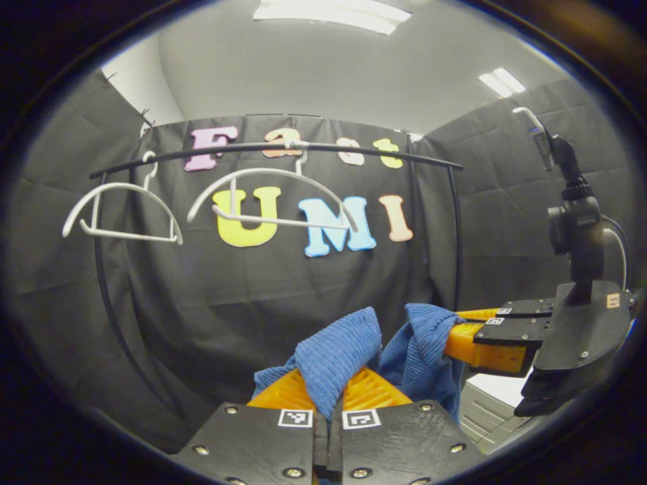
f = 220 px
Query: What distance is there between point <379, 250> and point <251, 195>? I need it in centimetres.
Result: 65.4 cm
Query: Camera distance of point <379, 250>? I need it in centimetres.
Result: 95.2 cm
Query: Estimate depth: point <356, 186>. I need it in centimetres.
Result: 104.9 cm
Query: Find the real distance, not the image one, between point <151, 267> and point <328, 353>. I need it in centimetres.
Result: 99.8 cm
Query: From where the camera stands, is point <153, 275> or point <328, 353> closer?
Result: Point <328, 353>
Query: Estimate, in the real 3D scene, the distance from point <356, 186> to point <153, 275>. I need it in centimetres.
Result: 109.0 cm
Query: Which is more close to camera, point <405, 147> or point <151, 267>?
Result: Point <151, 267>
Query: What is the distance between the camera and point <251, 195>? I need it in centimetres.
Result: 94.6 cm
